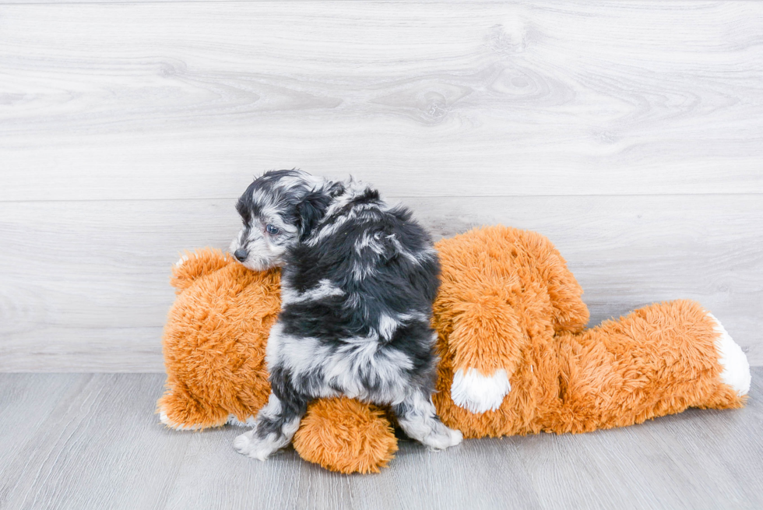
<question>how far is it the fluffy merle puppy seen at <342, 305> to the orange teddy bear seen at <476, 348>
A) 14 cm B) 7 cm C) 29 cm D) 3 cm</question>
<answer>A)</answer>
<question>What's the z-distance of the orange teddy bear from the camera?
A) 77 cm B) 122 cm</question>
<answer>A)</answer>
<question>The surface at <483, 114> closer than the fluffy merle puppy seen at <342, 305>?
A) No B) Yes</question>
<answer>A)</answer>
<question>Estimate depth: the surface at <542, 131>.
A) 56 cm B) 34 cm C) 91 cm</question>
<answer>C)</answer>
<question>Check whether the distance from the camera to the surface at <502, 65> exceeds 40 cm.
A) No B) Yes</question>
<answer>B)</answer>
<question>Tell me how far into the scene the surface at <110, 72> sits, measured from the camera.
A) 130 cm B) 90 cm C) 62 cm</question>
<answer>B)</answer>
